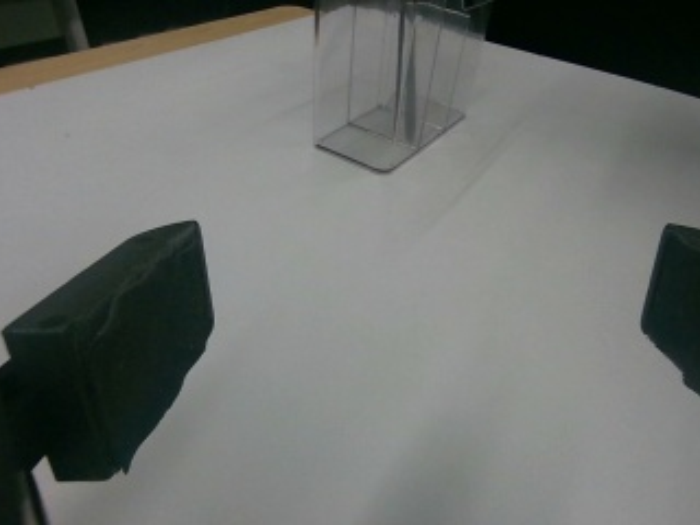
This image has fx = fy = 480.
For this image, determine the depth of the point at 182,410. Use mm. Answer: ~171 mm
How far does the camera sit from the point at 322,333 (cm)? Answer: ~19.9 cm
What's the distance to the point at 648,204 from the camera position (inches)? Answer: ~11.5 in
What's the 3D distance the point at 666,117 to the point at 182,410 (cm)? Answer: ~45.7 cm
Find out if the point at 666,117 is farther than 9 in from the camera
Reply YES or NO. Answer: YES
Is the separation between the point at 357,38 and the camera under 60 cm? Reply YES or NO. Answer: YES
